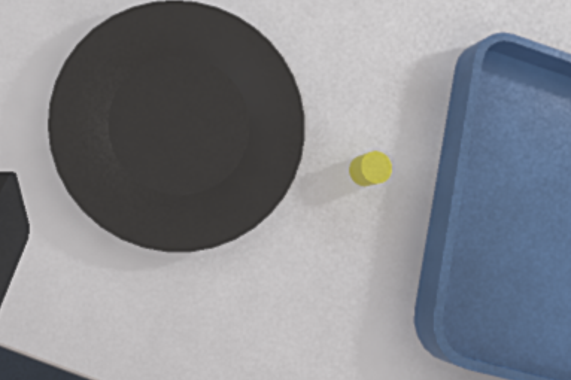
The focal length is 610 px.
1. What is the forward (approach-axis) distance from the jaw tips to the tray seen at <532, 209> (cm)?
26.1 cm
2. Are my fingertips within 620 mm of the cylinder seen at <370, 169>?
yes
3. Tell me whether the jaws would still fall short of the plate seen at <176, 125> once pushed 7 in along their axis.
yes
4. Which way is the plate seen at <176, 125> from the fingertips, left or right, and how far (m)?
left by 0.058 m
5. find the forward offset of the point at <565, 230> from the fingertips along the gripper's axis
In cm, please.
25.4 cm
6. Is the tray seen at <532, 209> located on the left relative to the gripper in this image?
no
